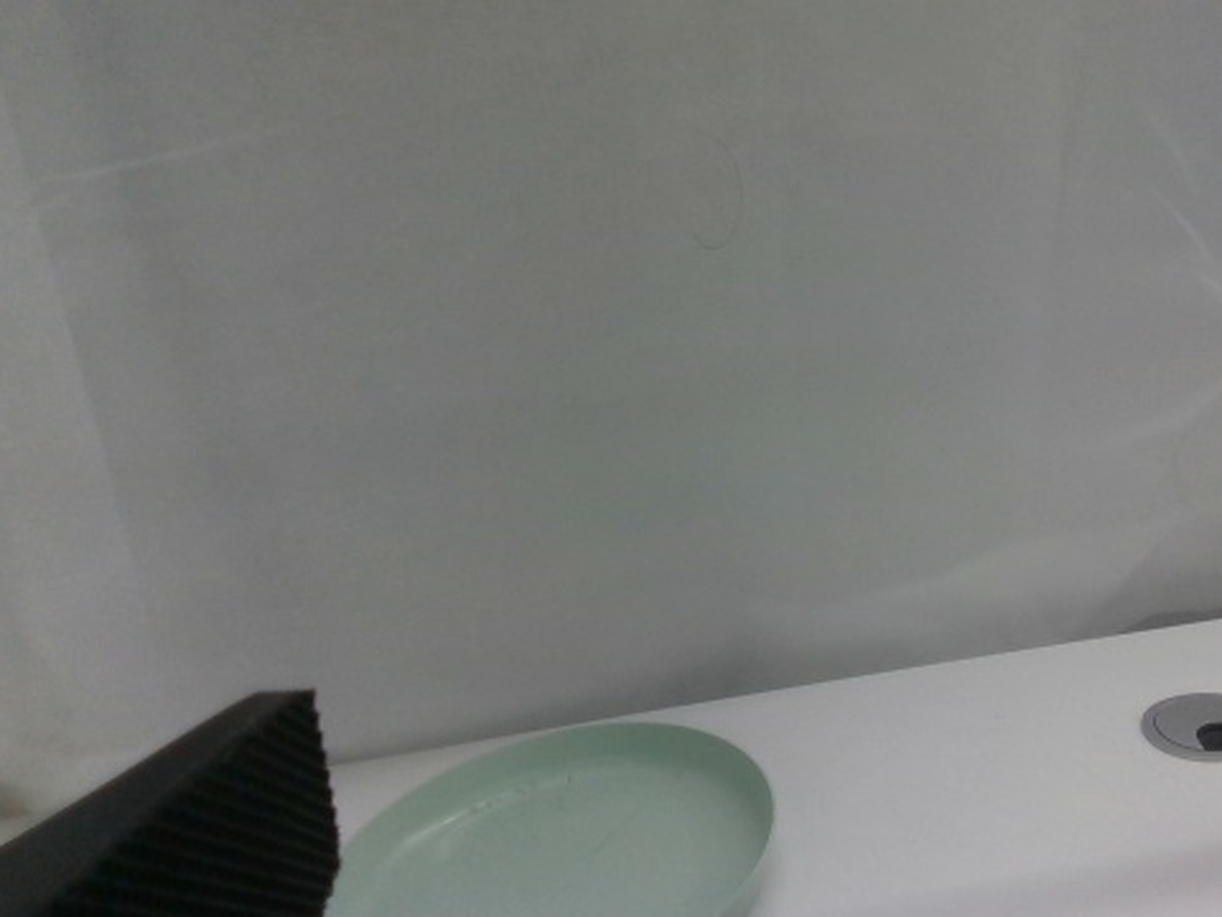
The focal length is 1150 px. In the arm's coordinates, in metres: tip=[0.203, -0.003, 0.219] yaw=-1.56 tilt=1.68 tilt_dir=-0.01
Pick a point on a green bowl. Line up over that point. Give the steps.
Green bowl: pixel (563, 816)
Where the gripper would land: below the image
Offset right in the image ≈ -0.124 m
Offset up in the image ≈ 0.354 m
Image right, in the arm's axes = (cos(yaw), sin(yaw)) = (cos(-1.56), sin(-1.56)) = (0.011, -1.000)
Image up, in the arm's axes = (-sin(yaw), cos(yaw)) = (1.000, 0.011)
Move = offset right · image right + offset up · image up = -0.124 · (0.011, -1.000) + 0.354 · (1.000, 0.011) = (0.353, 0.128) m
New position = tip + move = (0.203, -0.003) + (0.353, 0.128) = (0.556, 0.125) m
Distance to move = √(0.353² + 0.128²) = 0.375 m
Lined up to begin with (within 0.02 m)? 0.375 ≥ 0.02, so no
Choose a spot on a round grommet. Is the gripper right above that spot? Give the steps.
Round grommet: pixel (1210, 727)
Where the gripper would land: below the image
Offset right in the image ≈ 0.165 m
Offset up in the image ≈ 0.363 m
Image right, in the arm's axes = (cos(yaw), sin(yaw)) = (cos(-1.56), sin(-1.56)) = (0.011, -1.000)
Image up, in the arm's axes = (-sin(yaw), cos(yaw)) = (1.000, 0.011)
Move = offset right · image right + offset up · image up = 0.165 · (0.011, -1.000) + 0.363 · (1.000, 0.011) = (0.365, -0.161) m
New position = tip + move = (0.203, -0.003) + (0.365, -0.161) = (0.568, -0.164) m
Distance to move = √(0.365² + (-0.161)²) = 0.399 m
Lined up (within 0.02 m)? 0.399 ≥ 0.02, so no
